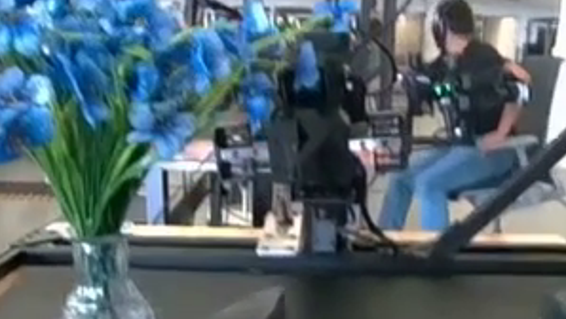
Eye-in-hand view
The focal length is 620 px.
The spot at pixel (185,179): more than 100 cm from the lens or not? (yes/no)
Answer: Yes.
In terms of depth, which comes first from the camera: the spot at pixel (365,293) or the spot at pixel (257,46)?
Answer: The spot at pixel (257,46).
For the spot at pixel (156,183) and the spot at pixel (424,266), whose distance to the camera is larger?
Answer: The spot at pixel (156,183).
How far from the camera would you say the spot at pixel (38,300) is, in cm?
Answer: 66.0 cm.
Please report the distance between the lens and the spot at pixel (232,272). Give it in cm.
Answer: 73.2 cm.
